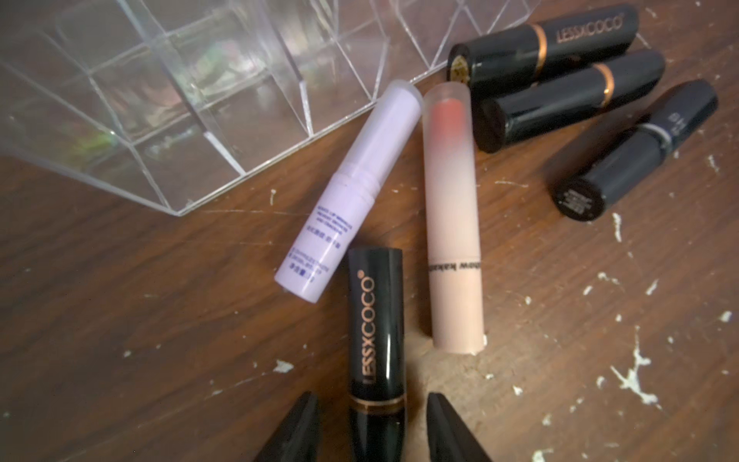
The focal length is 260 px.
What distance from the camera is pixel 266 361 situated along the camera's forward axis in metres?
0.10

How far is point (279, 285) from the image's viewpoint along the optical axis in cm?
10.1

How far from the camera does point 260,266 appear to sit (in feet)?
0.33

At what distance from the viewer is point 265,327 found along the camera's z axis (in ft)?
0.33

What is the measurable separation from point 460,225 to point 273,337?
80 mm

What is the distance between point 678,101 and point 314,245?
0.17 m

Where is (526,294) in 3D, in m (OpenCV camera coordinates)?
(0.070, 0.018, 0.115)

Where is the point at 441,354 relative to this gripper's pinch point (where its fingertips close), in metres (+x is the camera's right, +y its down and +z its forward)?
(0.030, -0.010, 0.012)

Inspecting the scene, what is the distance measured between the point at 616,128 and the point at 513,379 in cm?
12.5

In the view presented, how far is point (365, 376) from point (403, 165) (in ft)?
0.26

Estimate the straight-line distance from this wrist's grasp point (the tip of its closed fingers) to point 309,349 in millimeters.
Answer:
28

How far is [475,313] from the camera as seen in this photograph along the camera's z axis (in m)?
0.09

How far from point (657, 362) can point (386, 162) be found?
0.507 ft

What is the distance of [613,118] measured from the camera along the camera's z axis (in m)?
0.13

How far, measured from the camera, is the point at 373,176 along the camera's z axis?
9.4 centimetres

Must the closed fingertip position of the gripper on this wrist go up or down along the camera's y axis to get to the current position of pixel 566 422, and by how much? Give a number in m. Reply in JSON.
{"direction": "down", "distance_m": 0.019}

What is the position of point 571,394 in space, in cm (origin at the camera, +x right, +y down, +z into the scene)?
(8.9, 5.9, 11.4)

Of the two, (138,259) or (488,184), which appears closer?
(138,259)

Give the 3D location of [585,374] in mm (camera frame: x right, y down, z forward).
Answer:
(97, 51, 116)

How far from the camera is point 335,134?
10.8 centimetres

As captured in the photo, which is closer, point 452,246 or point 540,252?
point 452,246

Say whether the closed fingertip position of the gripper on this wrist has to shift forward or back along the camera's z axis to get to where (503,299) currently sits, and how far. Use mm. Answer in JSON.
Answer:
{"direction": "forward", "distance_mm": 18}

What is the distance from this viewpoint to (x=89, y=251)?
94mm

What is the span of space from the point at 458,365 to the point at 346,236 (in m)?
0.07
